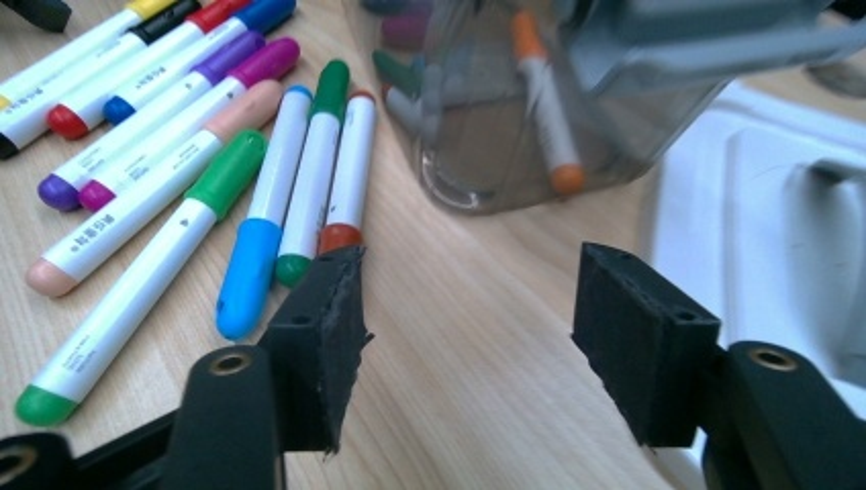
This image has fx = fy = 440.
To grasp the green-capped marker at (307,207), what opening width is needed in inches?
0.6 inches
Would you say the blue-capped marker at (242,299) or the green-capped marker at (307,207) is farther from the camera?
The green-capped marker
